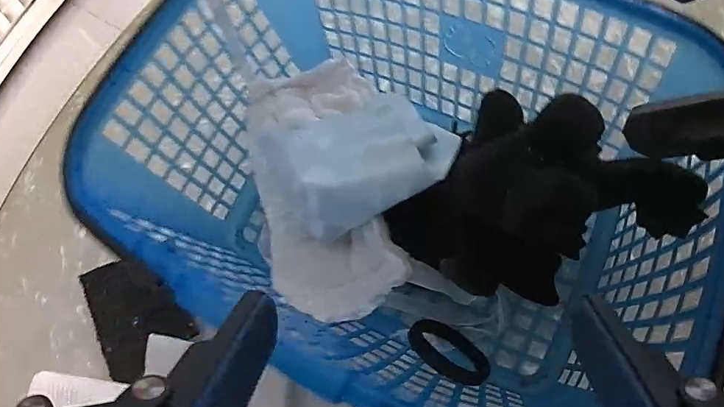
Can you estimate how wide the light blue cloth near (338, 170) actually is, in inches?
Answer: about 3.0 in
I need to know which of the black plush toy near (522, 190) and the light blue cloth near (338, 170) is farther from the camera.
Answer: the light blue cloth
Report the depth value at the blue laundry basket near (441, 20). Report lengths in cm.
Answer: about 21.6 cm
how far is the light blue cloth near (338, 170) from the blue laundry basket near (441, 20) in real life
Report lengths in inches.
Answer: about 3.5 in
